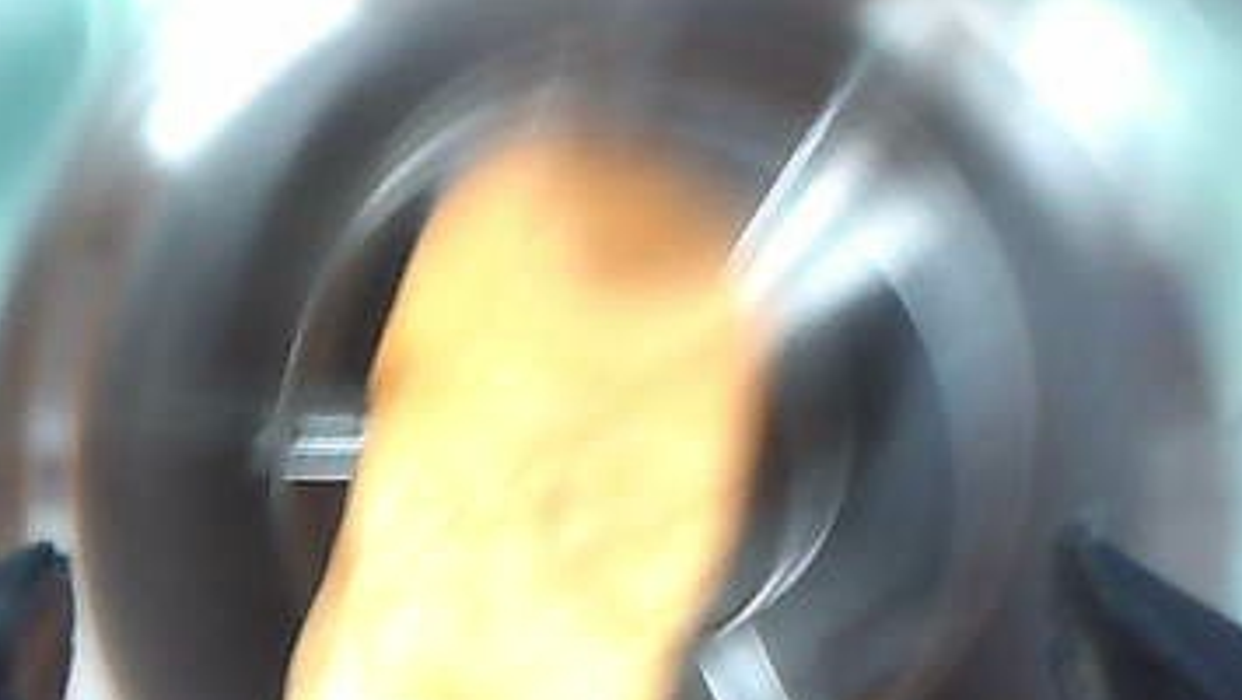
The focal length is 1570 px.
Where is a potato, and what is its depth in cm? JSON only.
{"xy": [568, 390], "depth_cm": 19.3}
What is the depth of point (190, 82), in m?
0.195
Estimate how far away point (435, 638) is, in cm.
19.3
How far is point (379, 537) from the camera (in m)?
0.193
